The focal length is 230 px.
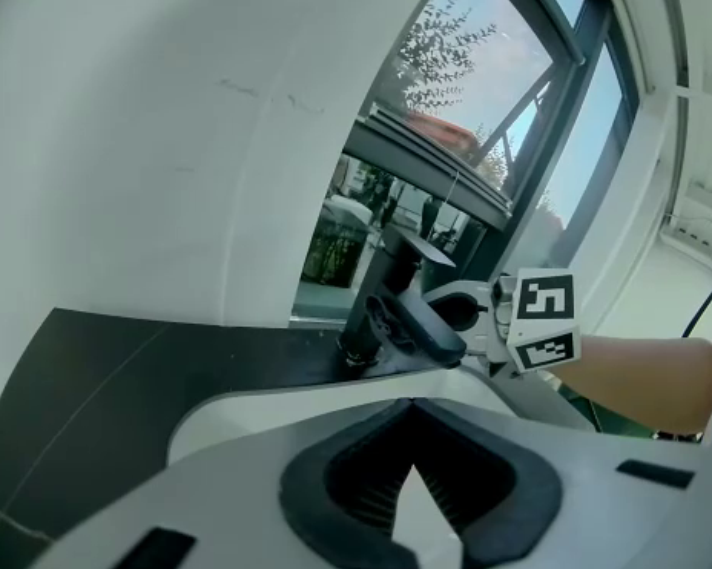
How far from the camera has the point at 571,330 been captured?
13.6 cm

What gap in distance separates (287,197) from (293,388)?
218mm

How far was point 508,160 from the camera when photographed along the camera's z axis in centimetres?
68.9

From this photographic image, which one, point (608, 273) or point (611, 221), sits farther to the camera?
point (608, 273)

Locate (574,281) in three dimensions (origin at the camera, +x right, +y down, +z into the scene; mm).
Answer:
(196, -3, 153)

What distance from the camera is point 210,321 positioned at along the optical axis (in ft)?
1.000

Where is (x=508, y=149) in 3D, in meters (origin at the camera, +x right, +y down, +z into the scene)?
(0.540, -0.514, 0.665)

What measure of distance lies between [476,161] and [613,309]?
3320 millimetres

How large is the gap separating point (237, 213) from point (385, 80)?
1.662ft

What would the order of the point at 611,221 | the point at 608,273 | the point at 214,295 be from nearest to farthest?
1. the point at 214,295
2. the point at 611,221
3. the point at 608,273

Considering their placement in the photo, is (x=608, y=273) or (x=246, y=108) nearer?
(x=246, y=108)

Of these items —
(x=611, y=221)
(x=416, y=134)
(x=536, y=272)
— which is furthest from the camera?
(x=611, y=221)

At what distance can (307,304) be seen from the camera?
928 mm

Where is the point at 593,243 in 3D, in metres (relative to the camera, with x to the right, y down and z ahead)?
(1.490, -0.281, 0.993)

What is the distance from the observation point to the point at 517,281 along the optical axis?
0.200m

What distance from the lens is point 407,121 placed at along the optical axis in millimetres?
540

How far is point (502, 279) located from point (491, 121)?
0.724 m

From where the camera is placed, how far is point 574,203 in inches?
40.62

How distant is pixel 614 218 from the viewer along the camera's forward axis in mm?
867

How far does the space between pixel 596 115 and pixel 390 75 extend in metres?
1.361

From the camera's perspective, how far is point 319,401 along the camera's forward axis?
0.843 feet

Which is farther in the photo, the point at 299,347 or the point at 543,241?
the point at 543,241

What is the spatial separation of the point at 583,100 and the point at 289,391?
53.75 inches
